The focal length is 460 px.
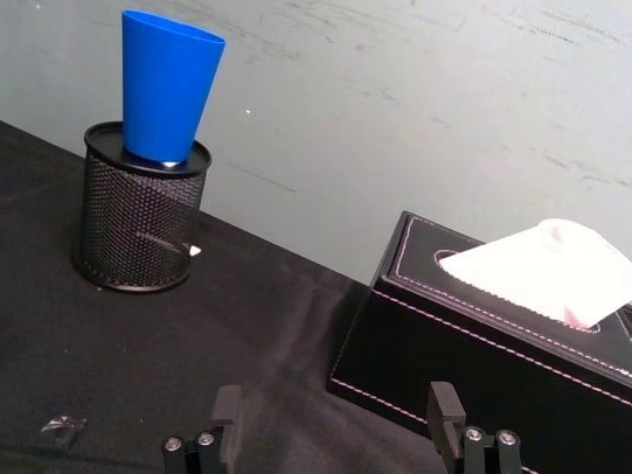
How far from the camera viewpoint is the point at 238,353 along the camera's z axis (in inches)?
12.07

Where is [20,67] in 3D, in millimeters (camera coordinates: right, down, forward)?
(-532, -306, 813)

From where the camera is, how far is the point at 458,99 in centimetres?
60.6

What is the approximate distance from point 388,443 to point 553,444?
0.313ft

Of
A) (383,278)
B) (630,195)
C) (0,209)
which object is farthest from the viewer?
(630,195)

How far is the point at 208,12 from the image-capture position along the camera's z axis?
2.195 feet

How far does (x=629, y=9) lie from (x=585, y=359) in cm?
45.7

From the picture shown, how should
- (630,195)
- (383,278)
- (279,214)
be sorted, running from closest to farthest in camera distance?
(383,278) < (630,195) < (279,214)

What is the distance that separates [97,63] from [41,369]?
66.1 cm

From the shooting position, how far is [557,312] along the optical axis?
292mm

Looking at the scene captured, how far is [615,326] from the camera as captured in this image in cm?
31.3

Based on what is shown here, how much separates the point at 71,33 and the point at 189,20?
230mm

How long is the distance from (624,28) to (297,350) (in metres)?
0.52

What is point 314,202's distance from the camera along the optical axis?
0.72m

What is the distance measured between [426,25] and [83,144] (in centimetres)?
62.0

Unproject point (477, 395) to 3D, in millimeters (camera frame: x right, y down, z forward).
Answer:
(95, 94, 270)

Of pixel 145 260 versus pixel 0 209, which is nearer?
pixel 145 260

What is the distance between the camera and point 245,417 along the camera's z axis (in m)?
0.26

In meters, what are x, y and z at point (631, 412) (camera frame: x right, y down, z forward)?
(0.169, 0.095, 0.247)

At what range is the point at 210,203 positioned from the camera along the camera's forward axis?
2.568ft

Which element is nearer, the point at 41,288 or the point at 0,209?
the point at 41,288

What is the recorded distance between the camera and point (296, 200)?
0.73 m

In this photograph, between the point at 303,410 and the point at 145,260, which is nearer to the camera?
the point at 303,410
